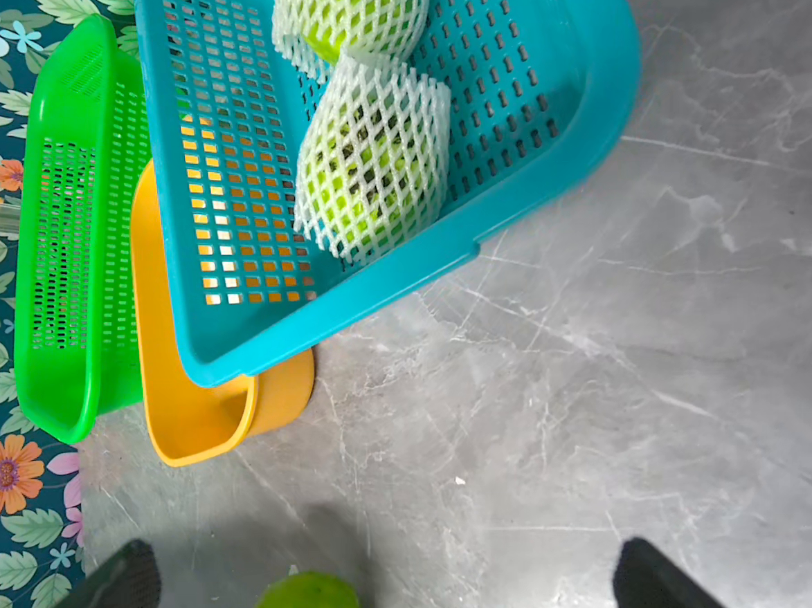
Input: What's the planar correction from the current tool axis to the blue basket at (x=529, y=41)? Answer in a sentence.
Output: Aiming the tool tip at the blue basket without moving forward requires 8.1cm right and 9.2cm up.
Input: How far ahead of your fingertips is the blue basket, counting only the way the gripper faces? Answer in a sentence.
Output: Along where the gripper points, the separation between its tips and the blue basket is 21.8cm.
